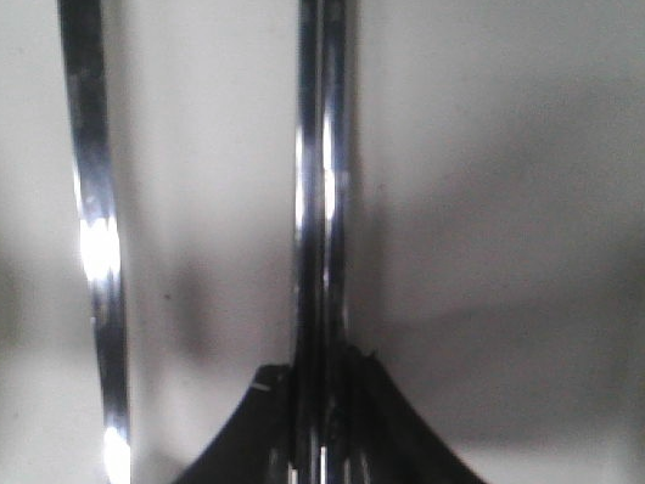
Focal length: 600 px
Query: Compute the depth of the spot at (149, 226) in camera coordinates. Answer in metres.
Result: 0.117 m
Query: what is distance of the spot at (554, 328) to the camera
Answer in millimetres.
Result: 121 mm
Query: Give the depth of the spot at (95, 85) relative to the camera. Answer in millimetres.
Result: 108 mm
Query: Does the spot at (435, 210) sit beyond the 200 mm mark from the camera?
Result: nope
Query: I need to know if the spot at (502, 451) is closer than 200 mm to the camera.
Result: yep
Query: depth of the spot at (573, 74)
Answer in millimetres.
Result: 107 mm
